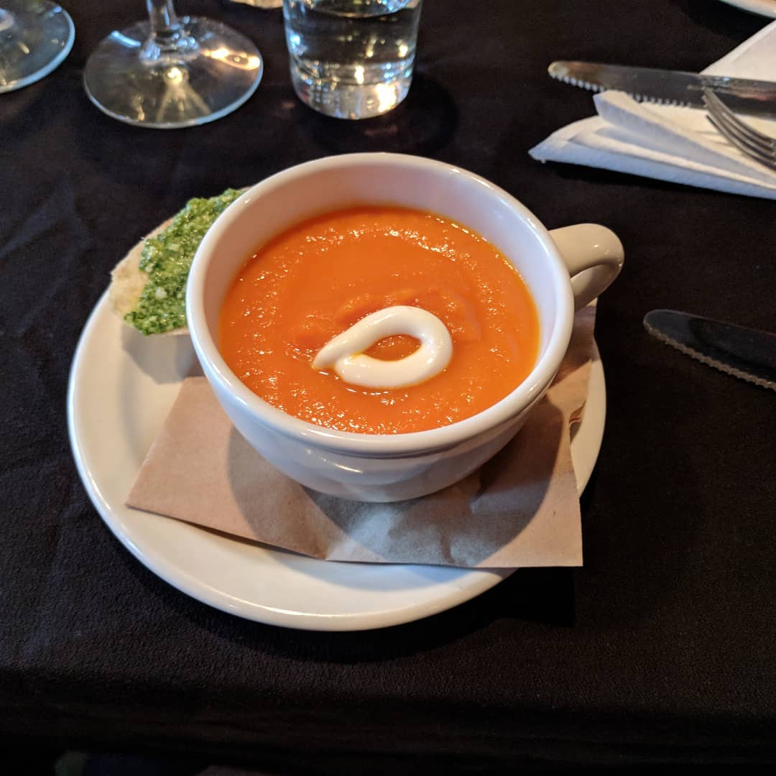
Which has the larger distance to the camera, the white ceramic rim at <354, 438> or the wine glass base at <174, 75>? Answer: wine glass base
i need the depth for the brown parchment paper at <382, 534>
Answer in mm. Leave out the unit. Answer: 310
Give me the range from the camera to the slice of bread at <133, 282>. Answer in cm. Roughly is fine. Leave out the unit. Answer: 36
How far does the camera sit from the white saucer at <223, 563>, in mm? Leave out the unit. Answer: 304
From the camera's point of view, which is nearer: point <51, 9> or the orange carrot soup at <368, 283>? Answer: orange carrot soup at <368, 283>
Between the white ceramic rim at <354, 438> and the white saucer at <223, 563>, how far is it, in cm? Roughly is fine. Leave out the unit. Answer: 6
